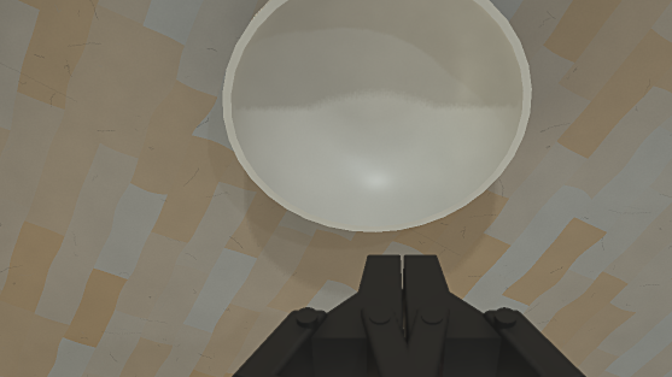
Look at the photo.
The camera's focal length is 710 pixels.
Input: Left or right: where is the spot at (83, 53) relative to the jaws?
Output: left
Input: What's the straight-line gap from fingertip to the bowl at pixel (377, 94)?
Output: 13.1 cm
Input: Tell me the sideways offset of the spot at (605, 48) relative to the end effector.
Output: right by 8.4 cm
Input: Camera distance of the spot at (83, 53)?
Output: 27.4 cm
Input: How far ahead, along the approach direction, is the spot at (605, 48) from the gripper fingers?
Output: 13.7 cm
